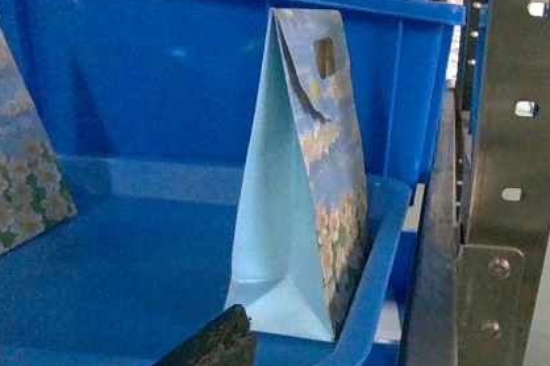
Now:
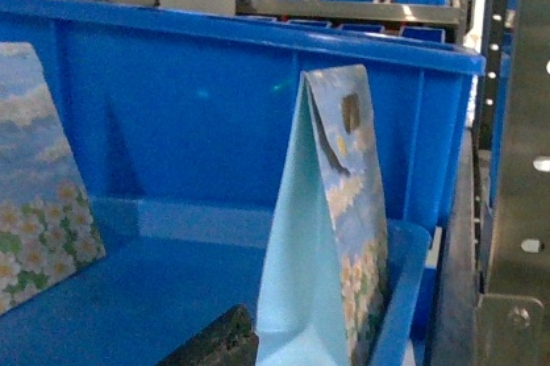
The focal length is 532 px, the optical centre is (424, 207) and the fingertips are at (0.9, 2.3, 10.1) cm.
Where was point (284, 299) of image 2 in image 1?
[260, 249]
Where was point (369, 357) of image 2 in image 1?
[348, 307]
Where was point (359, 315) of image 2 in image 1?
[338, 265]
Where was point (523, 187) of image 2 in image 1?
[503, 134]
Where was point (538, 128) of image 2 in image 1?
[518, 71]
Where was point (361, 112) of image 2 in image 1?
[337, 58]
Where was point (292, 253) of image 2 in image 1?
[266, 201]
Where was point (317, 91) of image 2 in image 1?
[287, 29]
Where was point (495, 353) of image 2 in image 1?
[476, 304]
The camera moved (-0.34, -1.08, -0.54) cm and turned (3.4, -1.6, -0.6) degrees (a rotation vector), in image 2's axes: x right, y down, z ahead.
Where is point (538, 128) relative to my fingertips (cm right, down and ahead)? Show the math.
In image 1: (518, 71)
Lens distortion: small
Without the rotation = (518, 71) rotated by (-3.4, 1.6, 0.6) degrees = (533, 105)
Parallax in y = 105 - 128 = -23 px
Pixels from centre = 105 - 207 = -102 px
Depth = (focal length · move down - pixels from centre · move ahead) / parallax = (532 · (-1.08) - (-102) · (-0.54)) / (-23) = (-574.56 - 55.08) / (-23) = -629.64 / (-23) = 27.4 cm
Right of the camera = (x - centre x) · depth / focal length = (538 - 424) · 27.4 / 532 = 5.9 cm
Down from the camera = (y - centre y) · depth / focal length = (128 - 207) · 27.4 / 532 = -4.1 cm
From the fingertips = (right, down, depth) - fingertips = (5.9, -4.1, 27.4) - (0.9, 2.3, 10.1) = (5.0, -6.4, 17.3) cm
Between the fingers? no
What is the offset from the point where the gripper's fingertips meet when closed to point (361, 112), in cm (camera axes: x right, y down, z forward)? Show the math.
In image 1: (337, 58)
Lens distortion: small
Without the rotation = (337, 58) rotated by (-3.4, 1.6, 0.6) degrees = (355, 91)
Parallax in y = 91 - 112 = -21 px
Pixels from centre = 91 - 207 = -116 px
Depth = (focal length · move down - pixels from centre · move ahead) / parallax = (532 · (-1.08) - (-116) · (-0.54)) / (-21) = (-574.56 - 62.64) / (-21) = -637.2 / (-21) = 30.3 cm
Right of the camera = (x - centre x) · depth / focal length = (361 - 424) · 30.3 / 532 = -3.6 cm
Down from the camera = (y - centre y) · depth / focal length = (112 - 207) · 30.3 / 532 = -5.4 cm
From the fingertips = (right, down, depth) - fingertips = (-3.6, -5.4, 30.3) - (0.9, 2.3, 10.1) = (-4.5, -7.7, 20.2) cm
Between the fingers? no
